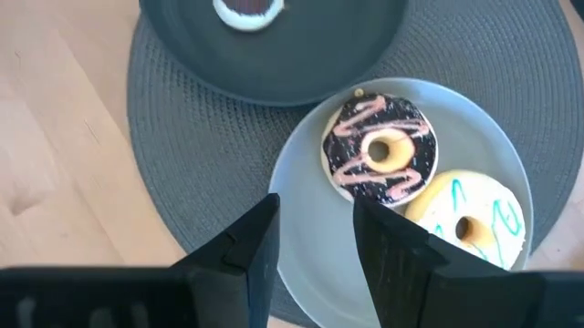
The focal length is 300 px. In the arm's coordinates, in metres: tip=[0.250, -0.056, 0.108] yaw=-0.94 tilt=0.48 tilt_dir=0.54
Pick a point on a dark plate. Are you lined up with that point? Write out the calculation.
Dark plate: pixel (285, 65)
Where the gripper would land: (298, 207)
Offset right in the picture ≈ -0.010 m
Offset up in the picture ≈ 0.109 m
Picture right, in the arm's axes = (cos(yaw), sin(yaw)) = (cos(-0.94), sin(-0.94)) = (0.590, -0.808)
Picture up, in the arm's axes = (-sin(yaw), cos(yaw)) = (0.808, 0.590)
Move = offset right × picture right + offset up × picture up = -0.010 × (0.590, -0.808) + 0.109 × (0.808, 0.590) = (0.082, 0.072) m
Target = tip + move = (0.250, -0.056) + (0.082, 0.072) = (0.332, 0.016) m
Distance to move = √(0.082² + 0.072²) = 0.109 m
Lined up (within 0.02 m)? 0.109 ≥ 0.02, so no
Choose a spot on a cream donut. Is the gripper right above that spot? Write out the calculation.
Cream donut: pixel (465, 209)
Where the gripper would land: (298, 207)
Offset right in the picture ≈ 0.115 m
Offset up in the picture ≈ -0.001 m
Picture right, in the arm's axes = (cos(yaw), sin(yaw)) = (cos(-0.94), sin(-0.94)) = (0.590, -0.808)
Picture up, in the arm's axes = (-sin(yaw), cos(yaw)) = (0.808, 0.590)
Move = offset right × picture right + offset up × picture up = 0.115 × (0.590, -0.808) + (-0.001) × (0.808, 0.590) = (0.067, -0.094) m
Target = tip + move = (0.250, -0.056) + (0.067, -0.094) = (0.317, -0.150) m
Distance to move = √(0.067² + (-0.094)²) = 0.115 m
Lined up (within 0.02 m)? 0.115 ≥ 0.02, so no
